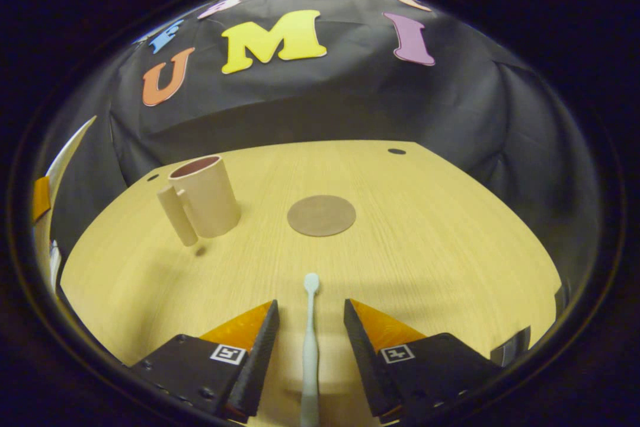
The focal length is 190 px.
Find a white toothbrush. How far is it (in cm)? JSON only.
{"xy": [310, 338], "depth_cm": 11.6}
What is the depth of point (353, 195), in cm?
30.6
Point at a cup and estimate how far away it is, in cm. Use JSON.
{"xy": [205, 198], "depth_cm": 19.9}
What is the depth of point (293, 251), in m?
0.208
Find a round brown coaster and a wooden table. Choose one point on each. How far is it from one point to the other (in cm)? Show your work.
Round brown coaster: pixel (322, 215), depth ~ 26.4 cm
Wooden table: pixel (436, 237), depth ~ 20.8 cm
Offset in the image plane ~ 15.0 cm
Depth offset = 26.4 - 20.8 = 5.6 cm
Total distance = sqrt(offset in the image plane**2 + depth offset**2) = sqrt(15.0**2 + 5.6**2) = 16.0 cm
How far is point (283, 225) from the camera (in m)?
0.251
